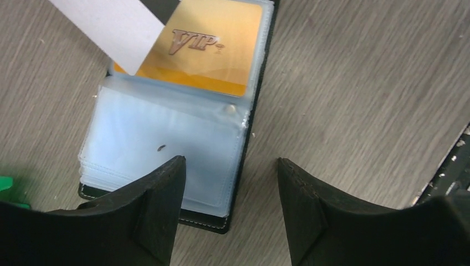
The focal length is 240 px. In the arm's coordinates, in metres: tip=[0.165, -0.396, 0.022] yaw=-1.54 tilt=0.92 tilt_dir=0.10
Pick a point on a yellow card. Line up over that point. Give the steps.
Yellow card: at (199, 57)
Spot straight below the gripper: (230, 163)
Gap right in the picture ≈ -0.018 m
Gap up in the picture ≈ 0.064 m
Picture right, in the arm's axes = (cos(yaw), sin(yaw)) = (cos(-1.54), sin(-1.54)) = (0.031, -1.000)
Picture up, in the arm's axes = (-sin(yaw), cos(yaw)) = (1.000, 0.031)
Move = gap right * picture right + gap up * picture up = -0.018 * (0.031, -1.000) + 0.064 * (1.000, 0.031) = (0.063, 0.020) m
Target = tip + move = (0.165, -0.396) + (0.063, 0.020) = (0.228, -0.376) m
Distance to move = sqrt(0.063^2 + 0.020^2) = 0.066 m
Lined up to begin with (within 0.02 m)? 0.066 >= 0.02, so no
